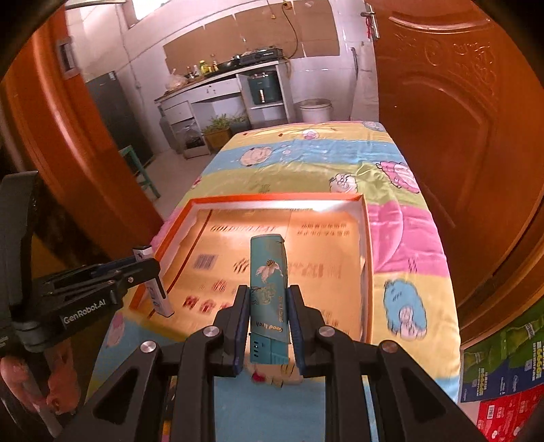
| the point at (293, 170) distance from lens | 41cm. |
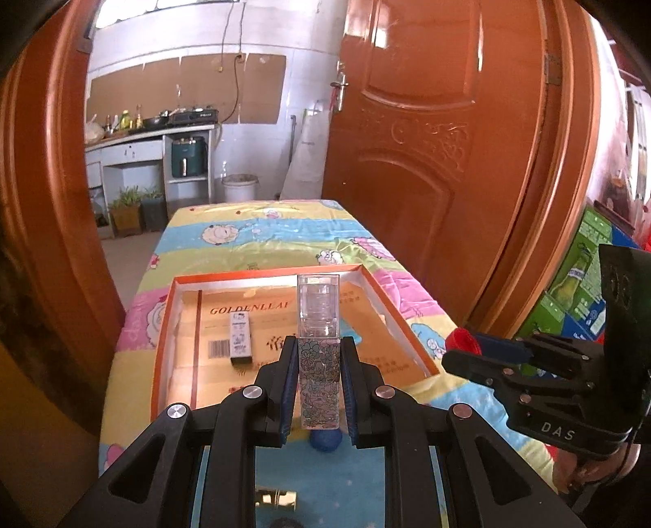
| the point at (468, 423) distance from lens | 6cm. |
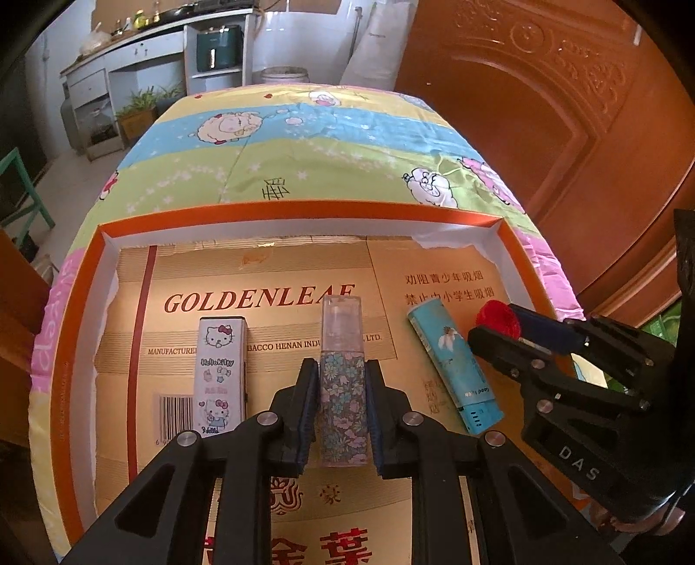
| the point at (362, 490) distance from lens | 10cm. |
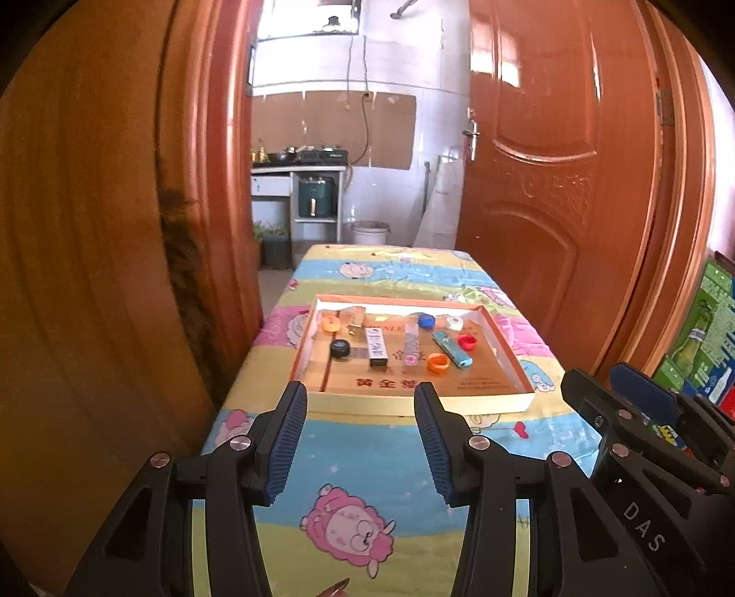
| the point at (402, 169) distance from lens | 207cm. |
